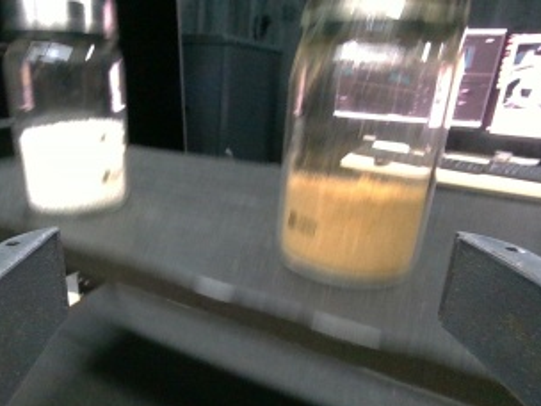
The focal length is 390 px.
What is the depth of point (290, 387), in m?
0.506
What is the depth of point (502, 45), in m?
1.731
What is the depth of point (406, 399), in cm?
49.3
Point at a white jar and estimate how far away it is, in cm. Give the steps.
Pixel: (72, 116)
Edges: (10, 109), (125, 101)
Span in pixels = √((125 − 10)² + (109 − 101)²) = 115 px
True span ≈ 5.6 cm
Depth = focal length × true span / span in pixels = 390 × 5.6 / 115 = 19.0 cm
